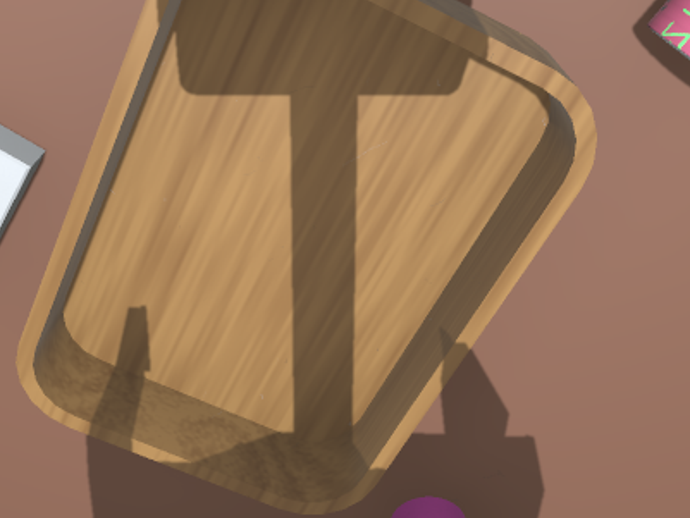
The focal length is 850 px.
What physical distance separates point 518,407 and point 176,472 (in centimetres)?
12.3

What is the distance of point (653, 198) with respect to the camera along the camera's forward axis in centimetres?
25.3

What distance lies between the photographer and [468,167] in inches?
9.66

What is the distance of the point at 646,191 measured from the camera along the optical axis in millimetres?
252

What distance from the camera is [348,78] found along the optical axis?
23.3 cm

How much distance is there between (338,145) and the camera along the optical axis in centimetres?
24.2

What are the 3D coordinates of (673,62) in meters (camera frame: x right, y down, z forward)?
(0.088, -0.053, 0.235)

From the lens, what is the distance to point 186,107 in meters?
0.237

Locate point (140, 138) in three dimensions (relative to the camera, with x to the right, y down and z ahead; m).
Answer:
(-0.059, -0.034, 0.241)

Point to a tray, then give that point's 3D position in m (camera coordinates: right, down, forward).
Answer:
[296, 214], at (-0.014, -0.013, 0.252)

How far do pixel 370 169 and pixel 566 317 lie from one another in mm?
81

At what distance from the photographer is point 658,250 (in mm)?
261

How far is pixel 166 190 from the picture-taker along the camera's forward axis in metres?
0.249
